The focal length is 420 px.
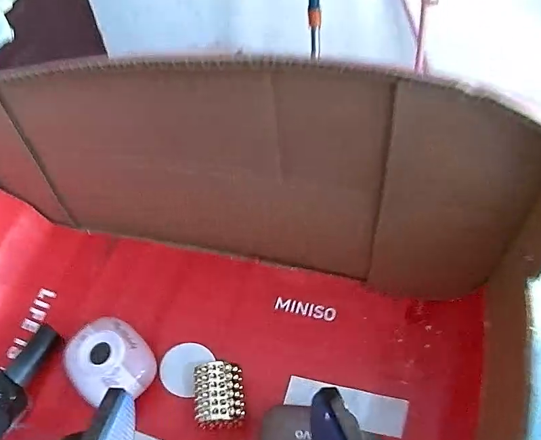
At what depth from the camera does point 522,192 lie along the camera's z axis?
151 millimetres

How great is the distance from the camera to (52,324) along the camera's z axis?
23.6 cm

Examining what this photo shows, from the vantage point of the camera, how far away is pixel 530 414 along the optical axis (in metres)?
0.114

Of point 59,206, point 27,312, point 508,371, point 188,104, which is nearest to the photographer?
point 508,371

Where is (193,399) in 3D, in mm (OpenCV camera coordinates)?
(-40, 94, 202)

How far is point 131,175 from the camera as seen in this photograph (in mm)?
227

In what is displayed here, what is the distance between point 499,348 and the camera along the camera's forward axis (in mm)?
163

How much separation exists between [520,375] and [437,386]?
0.068 metres

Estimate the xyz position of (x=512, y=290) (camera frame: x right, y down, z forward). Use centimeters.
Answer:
(11.1, 2.7, 16.5)

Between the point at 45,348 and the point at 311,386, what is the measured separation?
0.157 m

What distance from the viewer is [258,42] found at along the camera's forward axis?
1.139 meters

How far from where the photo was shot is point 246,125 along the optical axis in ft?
0.583

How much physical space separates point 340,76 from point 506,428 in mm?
146

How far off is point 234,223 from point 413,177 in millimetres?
106

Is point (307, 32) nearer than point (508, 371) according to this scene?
No

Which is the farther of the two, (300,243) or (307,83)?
(300,243)

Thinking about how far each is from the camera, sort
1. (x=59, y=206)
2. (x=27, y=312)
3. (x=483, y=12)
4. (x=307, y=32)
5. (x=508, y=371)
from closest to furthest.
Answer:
(x=508, y=371) → (x=27, y=312) → (x=59, y=206) → (x=483, y=12) → (x=307, y=32)

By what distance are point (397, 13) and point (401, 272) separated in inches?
38.18

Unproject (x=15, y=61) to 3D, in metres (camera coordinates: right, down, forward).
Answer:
(-0.636, -0.447, 0.883)

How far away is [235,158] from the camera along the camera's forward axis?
0.640 feet

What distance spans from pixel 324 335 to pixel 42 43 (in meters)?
1.143

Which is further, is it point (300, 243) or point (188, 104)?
point (300, 243)

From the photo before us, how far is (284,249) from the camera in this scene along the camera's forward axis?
0.781 ft
